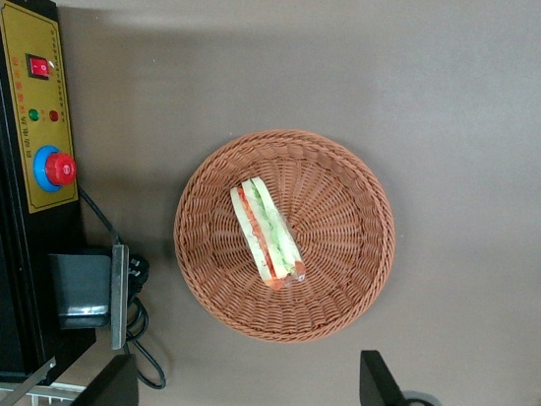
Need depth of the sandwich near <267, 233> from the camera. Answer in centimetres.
About 46.2 cm.
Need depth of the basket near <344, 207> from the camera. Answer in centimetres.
About 53.0 cm.
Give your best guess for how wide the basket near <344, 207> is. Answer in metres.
Close to 0.293 m.
